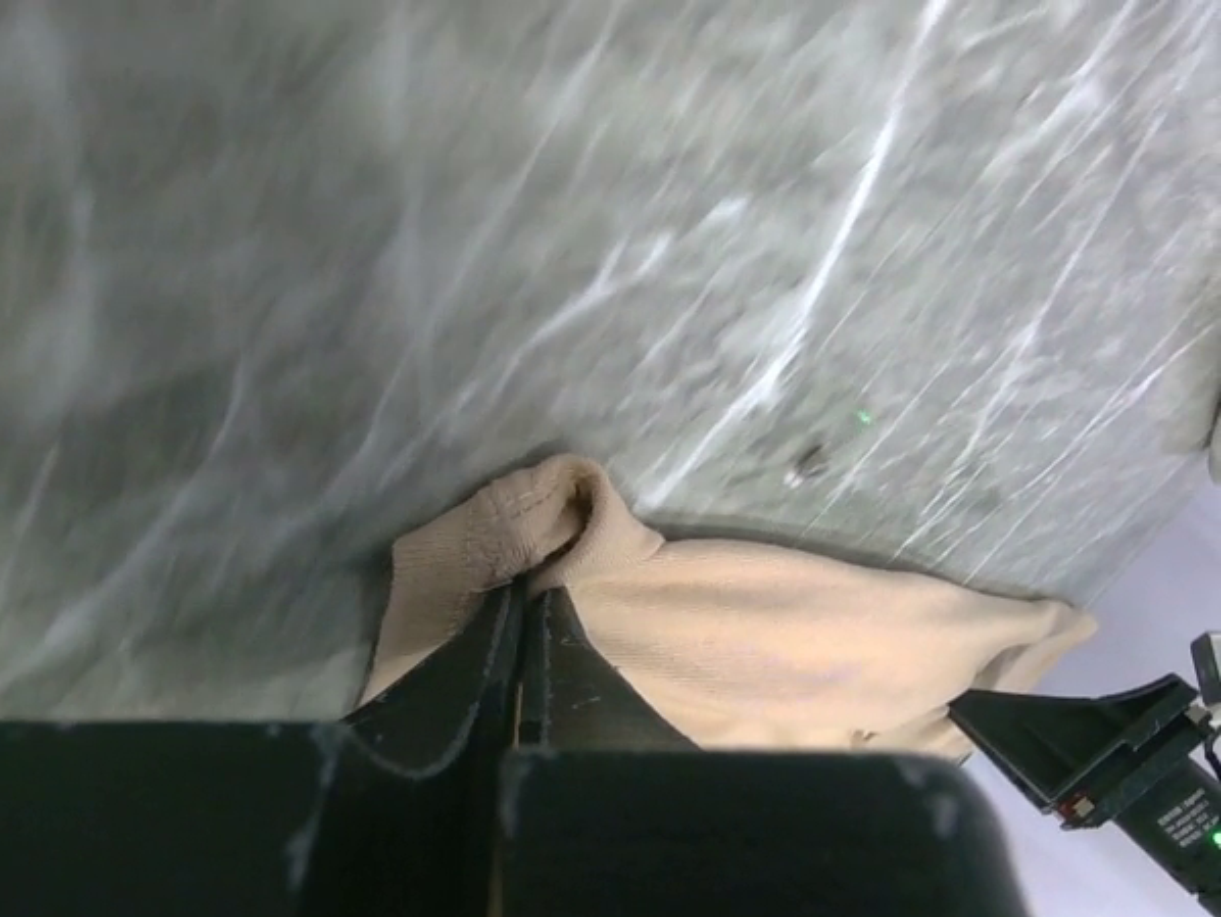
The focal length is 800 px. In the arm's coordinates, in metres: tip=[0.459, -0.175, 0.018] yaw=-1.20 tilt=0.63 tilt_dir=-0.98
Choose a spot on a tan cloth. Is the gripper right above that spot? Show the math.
Tan cloth: at (756, 644)
Spot straight below the gripper: (516, 571)
Error right in the picture ≈ 0.075 m
Error up in the picture ≈ -0.075 m
Picture right, in the arm's axes = (cos(yaw), sin(yaw)) = (cos(-1.20), sin(-1.20)) = (0.362, -0.932)
Picture up, in the arm's axes = (-sin(yaw), cos(yaw)) = (0.932, 0.362)
Move = error right × picture right + error up × picture up = 0.075 × (0.362, -0.932) + (-0.075) × (0.932, 0.362) = (-0.043, -0.097) m
Goal = tip + move = (0.459, -0.175) + (-0.043, -0.097) = (0.416, -0.272) m
Distance to move = √((-0.043)² + (-0.097)²) = 0.106 m
Lined up (within 0.02 m)? 0.106 ≥ 0.02, so no
